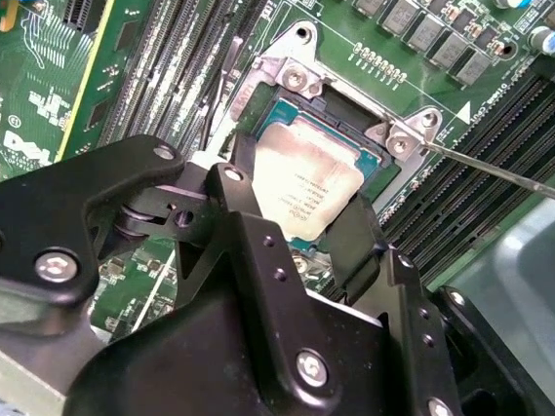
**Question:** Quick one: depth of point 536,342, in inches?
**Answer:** approximately 5.4 in

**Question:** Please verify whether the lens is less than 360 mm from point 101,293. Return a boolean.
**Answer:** true

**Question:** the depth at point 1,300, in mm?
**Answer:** approximately 54 mm

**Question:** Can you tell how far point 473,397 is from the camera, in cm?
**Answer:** approximately 9.3 cm

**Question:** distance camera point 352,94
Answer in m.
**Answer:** approximately 0.138 m

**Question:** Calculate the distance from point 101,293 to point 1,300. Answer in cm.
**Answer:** approximately 16.2 cm

